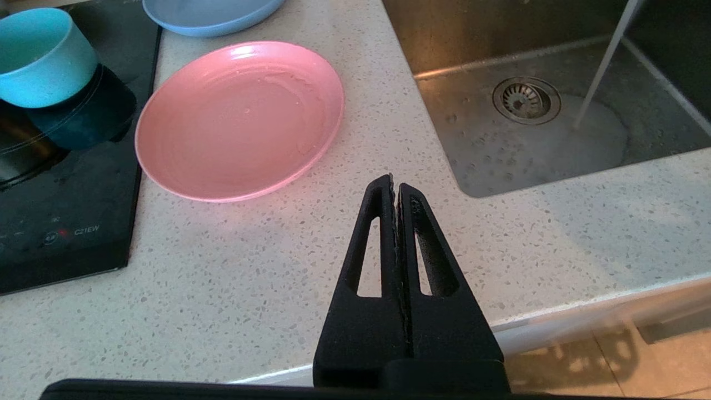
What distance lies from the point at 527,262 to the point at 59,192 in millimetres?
428

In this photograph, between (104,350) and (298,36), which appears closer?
(104,350)

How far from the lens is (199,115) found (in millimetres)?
369

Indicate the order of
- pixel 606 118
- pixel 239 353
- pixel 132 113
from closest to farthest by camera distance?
pixel 239 353, pixel 132 113, pixel 606 118

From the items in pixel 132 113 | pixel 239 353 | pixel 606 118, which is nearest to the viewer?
pixel 239 353

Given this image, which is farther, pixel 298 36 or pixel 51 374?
pixel 298 36

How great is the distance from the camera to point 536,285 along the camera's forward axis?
0.26 m

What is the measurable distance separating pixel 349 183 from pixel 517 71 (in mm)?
506

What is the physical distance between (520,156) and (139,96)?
0.53 metres

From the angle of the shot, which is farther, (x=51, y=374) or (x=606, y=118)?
(x=606, y=118)

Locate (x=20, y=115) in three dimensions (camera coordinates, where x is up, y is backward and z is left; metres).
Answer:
(0.096, -0.379, 0.356)

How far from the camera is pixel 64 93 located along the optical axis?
0.38 metres

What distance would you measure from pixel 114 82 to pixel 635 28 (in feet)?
2.75

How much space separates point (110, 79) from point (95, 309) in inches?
10.66

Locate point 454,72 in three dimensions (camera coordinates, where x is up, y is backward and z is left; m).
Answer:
(0.247, -0.666, -0.183)

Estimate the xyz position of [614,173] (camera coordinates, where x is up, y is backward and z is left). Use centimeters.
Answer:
(2.7, -30.5, -22.1)

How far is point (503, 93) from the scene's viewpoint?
2.088ft

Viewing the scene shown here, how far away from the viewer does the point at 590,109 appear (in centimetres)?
60.5

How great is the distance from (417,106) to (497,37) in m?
0.38

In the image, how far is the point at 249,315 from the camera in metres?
0.27

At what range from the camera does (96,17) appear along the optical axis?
1.597 feet

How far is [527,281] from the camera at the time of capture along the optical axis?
266 millimetres

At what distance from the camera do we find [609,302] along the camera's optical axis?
0.26m
